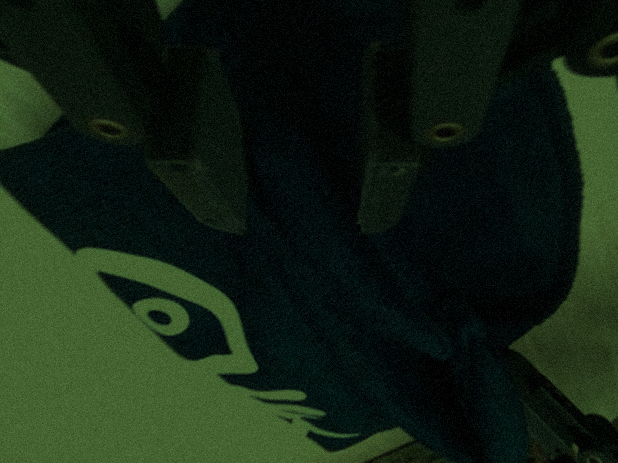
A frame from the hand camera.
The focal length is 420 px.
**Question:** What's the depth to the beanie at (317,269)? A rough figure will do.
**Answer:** 12 centimeters

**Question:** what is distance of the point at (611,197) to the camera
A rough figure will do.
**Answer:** 20 centimeters

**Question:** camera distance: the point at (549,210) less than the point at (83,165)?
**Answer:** No

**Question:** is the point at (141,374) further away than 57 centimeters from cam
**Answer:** No

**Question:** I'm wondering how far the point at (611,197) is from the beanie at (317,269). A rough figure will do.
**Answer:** 17 centimeters

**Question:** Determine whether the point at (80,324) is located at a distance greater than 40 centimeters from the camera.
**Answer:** No

